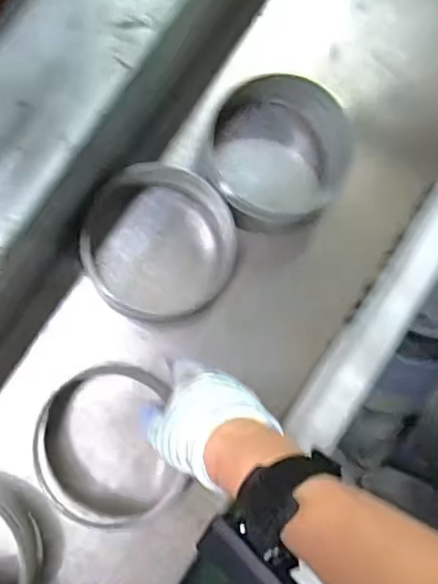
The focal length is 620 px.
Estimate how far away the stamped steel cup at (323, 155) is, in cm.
60.1
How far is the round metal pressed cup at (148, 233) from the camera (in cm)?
57.5
